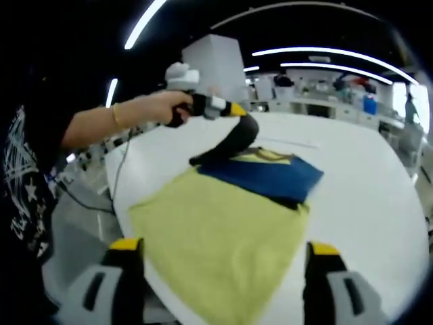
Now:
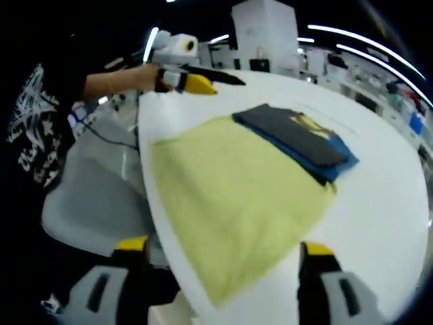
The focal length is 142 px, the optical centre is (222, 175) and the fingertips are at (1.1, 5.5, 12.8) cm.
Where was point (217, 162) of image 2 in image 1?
[192, 217]
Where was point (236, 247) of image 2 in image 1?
[234, 287]
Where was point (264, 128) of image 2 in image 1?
[227, 173]
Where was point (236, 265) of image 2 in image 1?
[239, 302]
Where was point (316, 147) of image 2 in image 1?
[280, 175]
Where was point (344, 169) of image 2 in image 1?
[311, 186]
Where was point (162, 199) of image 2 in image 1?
[151, 263]
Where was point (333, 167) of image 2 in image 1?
[301, 188]
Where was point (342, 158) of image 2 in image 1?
[306, 177]
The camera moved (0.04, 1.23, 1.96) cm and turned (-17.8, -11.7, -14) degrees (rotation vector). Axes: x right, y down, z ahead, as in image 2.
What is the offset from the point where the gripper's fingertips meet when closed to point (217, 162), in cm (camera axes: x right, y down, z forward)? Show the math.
Same point in image 1: (192, 217)
Lens distortion: small
With the camera's turn undone = (192, 217) rotated by (17.8, 11.7, 14) degrees = (218, 167)
Parallax in y = 167 - 162 = 5 px, too small to triangulate
Estimated depth ~ 26.6 cm
Right of the camera = (x - centre x) * depth / focal length = (217 - 222) * 26.6 / 142 = -0.9 cm
Down from the camera = (y - centre y) * depth / focal length = (162 - 175) * 26.6 / 142 = -2.4 cm
Offset = (right, down, depth) - fingertips = (-0.9, -2.4, 26.6) - (1.1, 5.5, 12.8) = (-2.0, -7.9, 13.8) cm
If I closed now, would that point be between the fingertips? no
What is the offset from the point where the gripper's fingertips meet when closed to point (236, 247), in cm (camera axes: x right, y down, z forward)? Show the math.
Same point in image 1: (234, 287)
Lens distortion: too large to triangulate
Estimated depth ~ 15.7 cm
Right of the camera ~ 1.7 cm
Down from the camera ~ 8.7 cm
Offset = (right, down, depth) - fingertips = (1.7, 8.7, 15.7) - (1.1, 5.5, 12.8) = (0.6, 3.2, 2.9) cm
If I closed now, would that point be between the fingertips? no
